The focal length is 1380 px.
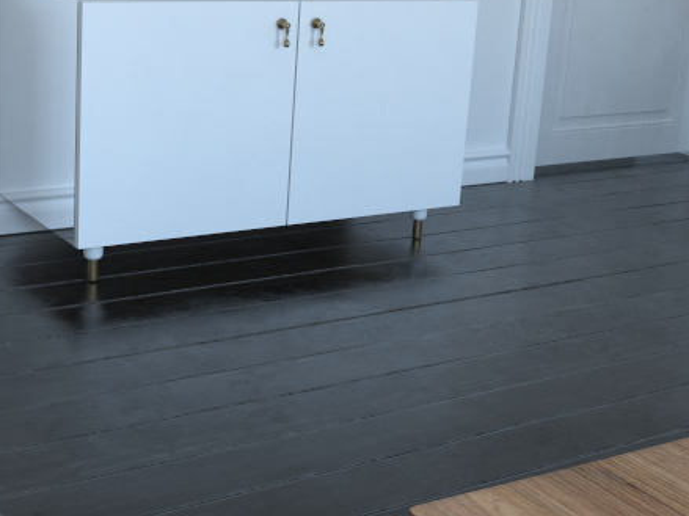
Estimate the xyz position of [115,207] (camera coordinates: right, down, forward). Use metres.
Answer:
(-0.57, -0.13, 3.48)

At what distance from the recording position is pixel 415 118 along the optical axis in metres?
3.92

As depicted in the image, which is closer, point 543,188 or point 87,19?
point 87,19

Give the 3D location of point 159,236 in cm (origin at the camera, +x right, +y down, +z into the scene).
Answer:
(-47, -6, 357)

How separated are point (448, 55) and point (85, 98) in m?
1.10

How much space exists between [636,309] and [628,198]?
1215mm

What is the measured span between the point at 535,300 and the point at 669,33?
1999mm

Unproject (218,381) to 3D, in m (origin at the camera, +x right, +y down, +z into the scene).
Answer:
(-0.27, 0.27, 3.03)

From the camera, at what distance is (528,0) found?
4.72 m

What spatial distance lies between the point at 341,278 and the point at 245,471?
119cm

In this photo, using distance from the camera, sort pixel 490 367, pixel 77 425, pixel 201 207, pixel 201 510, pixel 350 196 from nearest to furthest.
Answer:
1. pixel 201 510
2. pixel 77 425
3. pixel 490 367
4. pixel 201 207
5. pixel 350 196

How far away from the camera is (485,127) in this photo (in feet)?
15.8

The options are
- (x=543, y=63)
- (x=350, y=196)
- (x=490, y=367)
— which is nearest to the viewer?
(x=490, y=367)

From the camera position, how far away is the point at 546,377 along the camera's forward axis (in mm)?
3171

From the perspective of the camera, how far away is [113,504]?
97.4 inches

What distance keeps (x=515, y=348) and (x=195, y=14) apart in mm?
1144

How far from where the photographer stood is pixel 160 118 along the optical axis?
3475 millimetres

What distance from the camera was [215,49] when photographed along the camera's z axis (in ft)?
11.5

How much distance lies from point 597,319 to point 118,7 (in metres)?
1.44

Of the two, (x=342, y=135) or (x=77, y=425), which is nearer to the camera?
(x=77, y=425)

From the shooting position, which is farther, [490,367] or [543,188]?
[543,188]

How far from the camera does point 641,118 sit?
210 inches

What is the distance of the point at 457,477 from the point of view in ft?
8.70
